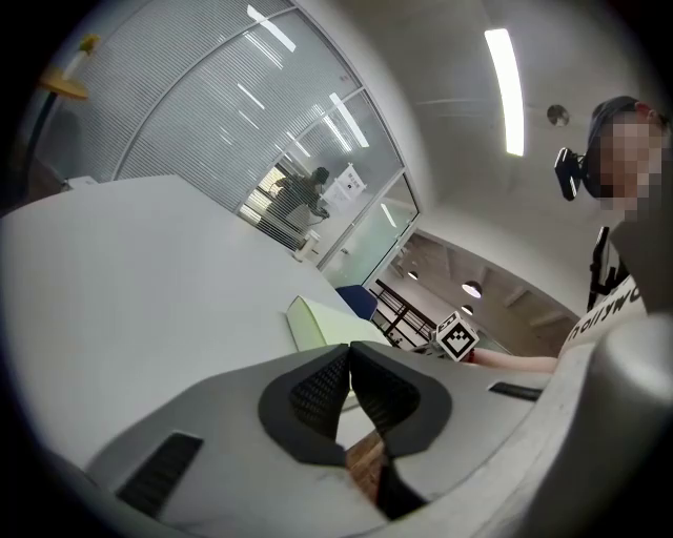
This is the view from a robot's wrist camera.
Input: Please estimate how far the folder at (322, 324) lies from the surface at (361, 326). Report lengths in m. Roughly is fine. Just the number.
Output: 0.2
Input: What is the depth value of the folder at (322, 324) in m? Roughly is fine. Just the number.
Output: 0.3
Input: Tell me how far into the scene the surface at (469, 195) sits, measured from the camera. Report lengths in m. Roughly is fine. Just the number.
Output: 2.2
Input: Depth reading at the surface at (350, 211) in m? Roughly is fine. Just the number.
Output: 1.7
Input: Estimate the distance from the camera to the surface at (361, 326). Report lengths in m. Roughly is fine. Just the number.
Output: 0.5
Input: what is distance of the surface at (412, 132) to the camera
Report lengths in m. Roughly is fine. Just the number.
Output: 1.5
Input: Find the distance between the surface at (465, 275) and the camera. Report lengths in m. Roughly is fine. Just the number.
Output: 4.6
